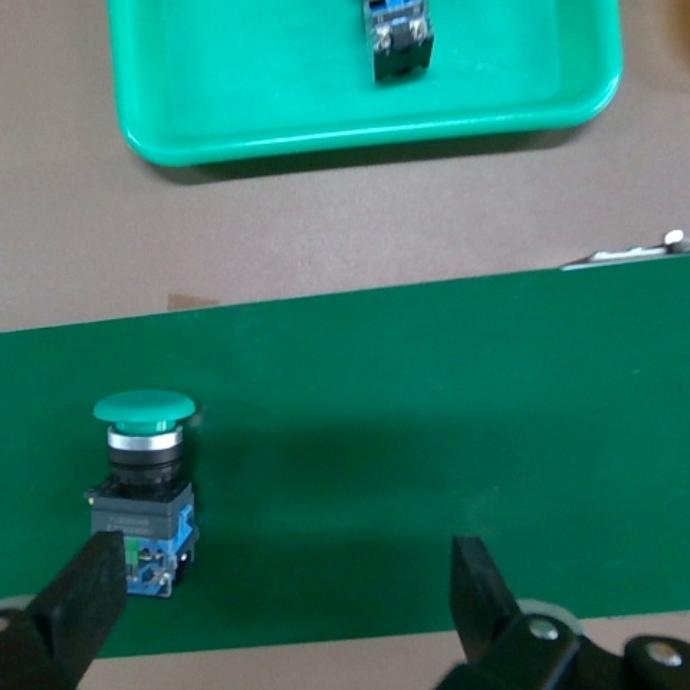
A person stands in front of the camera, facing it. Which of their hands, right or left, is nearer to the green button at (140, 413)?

Right

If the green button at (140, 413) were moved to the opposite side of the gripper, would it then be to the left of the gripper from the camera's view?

No

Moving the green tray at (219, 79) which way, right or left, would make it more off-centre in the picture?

Left

